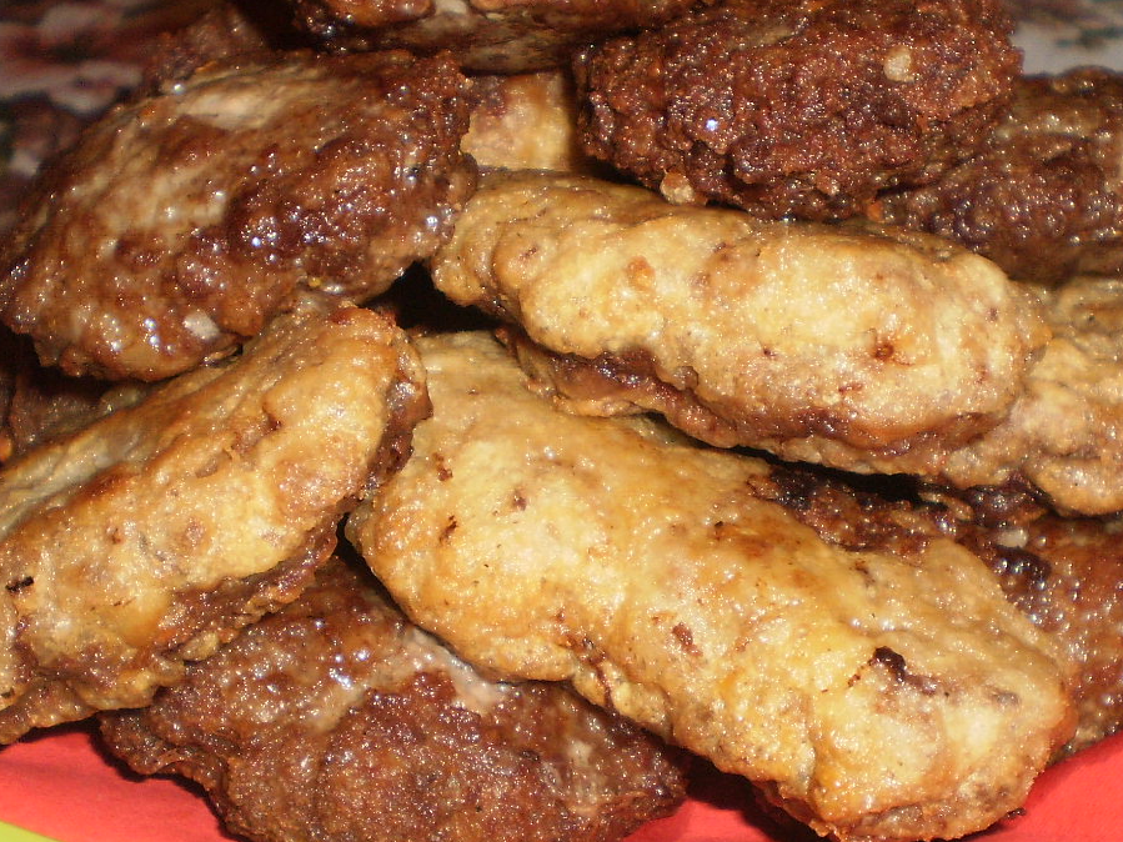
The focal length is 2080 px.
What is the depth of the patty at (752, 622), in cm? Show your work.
Edge pixels: (409, 453), (1047, 762)
True size: about 7.9 cm
Size in pixels = sqrt((1047 - 409)^2 + (762 - 453)^2) = 709 px
Distance from the camera = focal length * true size / size in pixels = 2080 * 7.9 / 709 = 23.2 cm
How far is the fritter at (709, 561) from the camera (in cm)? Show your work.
Edge pixels: (411, 441), (1053, 753)
True size: about 7.9 cm
Size in pixels = sqrt((1053 - 411)^2 + (753 - 441)^2) = 714 px
Distance from the camera = focal length * true size / size in pixels = 2080 * 7.9 / 714 = 23.0 cm
